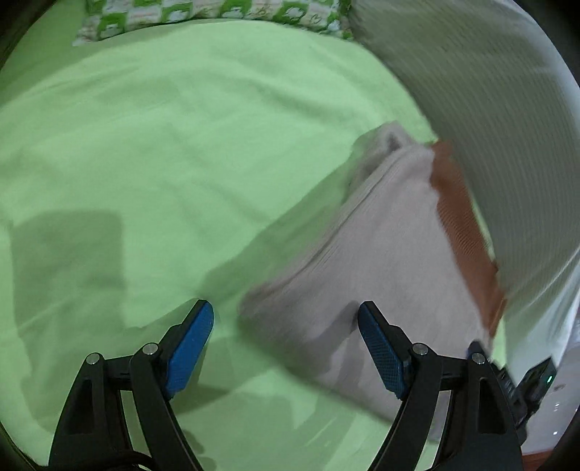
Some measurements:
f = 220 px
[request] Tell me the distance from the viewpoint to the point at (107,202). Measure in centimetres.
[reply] Roughly 9.2 cm.
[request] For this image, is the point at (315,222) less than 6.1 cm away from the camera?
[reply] Nope
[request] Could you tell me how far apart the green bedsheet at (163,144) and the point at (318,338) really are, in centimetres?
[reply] Close to 14.5 cm.
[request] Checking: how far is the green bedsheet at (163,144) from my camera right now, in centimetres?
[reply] Looks like 11.0 cm.
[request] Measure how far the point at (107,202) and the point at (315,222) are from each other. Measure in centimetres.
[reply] Around 12.6 cm, point to point.
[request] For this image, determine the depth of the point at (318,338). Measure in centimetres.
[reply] Looks like 11.6 cm.
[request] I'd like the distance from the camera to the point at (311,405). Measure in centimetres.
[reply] Around 11.8 cm.
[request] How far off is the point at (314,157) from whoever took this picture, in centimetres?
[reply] 14.6 cm or so.
